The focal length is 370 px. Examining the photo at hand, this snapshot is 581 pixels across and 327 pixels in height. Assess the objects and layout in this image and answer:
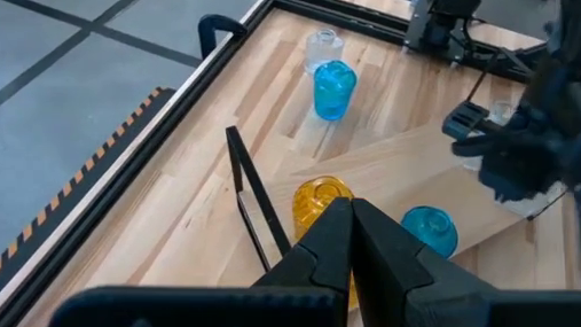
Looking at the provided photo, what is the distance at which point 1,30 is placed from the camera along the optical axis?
2.055 metres

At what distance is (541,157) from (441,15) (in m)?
0.493

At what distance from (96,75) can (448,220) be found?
195.1cm

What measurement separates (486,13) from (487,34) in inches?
80.57

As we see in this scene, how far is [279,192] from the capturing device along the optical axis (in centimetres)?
51.2

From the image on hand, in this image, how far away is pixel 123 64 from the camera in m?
1.954

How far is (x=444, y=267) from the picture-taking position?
0.064 metres

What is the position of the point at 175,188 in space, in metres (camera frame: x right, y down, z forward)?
(-0.166, 0.036, 0.559)

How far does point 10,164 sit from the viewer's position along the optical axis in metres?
1.581

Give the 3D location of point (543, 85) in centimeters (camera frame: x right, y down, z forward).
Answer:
(22.2, -6.8, 30.4)

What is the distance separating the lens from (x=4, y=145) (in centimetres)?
163.6

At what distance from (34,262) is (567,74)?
1.974 feet

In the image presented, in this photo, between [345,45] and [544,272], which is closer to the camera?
[544,272]

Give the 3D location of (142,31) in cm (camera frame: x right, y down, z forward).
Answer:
(-82.5, -74.1, 211.7)

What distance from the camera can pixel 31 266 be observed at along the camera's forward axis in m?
0.476

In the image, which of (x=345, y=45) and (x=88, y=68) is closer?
(x=345, y=45)

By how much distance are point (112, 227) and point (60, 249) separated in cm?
6.3

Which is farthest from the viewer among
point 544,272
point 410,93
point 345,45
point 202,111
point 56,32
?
point 56,32

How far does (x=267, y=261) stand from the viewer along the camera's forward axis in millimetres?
464

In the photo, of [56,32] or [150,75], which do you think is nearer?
[150,75]

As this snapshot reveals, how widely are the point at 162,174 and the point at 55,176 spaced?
4.068ft

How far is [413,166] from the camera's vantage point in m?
0.545

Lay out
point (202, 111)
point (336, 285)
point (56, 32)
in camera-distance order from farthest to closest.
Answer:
point (56, 32)
point (202, 111)
point (336, 285)
